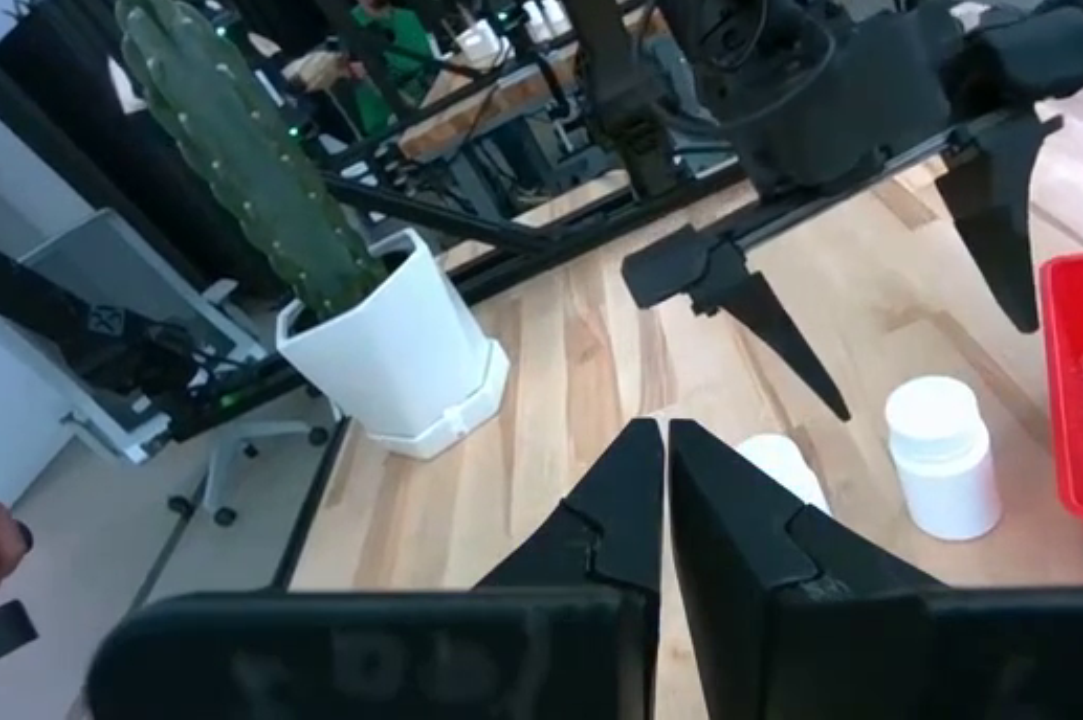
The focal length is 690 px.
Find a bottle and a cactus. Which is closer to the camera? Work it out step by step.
Bottle: pixel (939, 430), depth ≈ 27.6 cm
Cactus: pixel (208, 101), depth ≈ 41.5 cm
Depths: 27.6 < 41.5
Closer: bottle
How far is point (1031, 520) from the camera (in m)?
0.30
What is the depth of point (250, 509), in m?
2.38
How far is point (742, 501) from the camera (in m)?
0.08
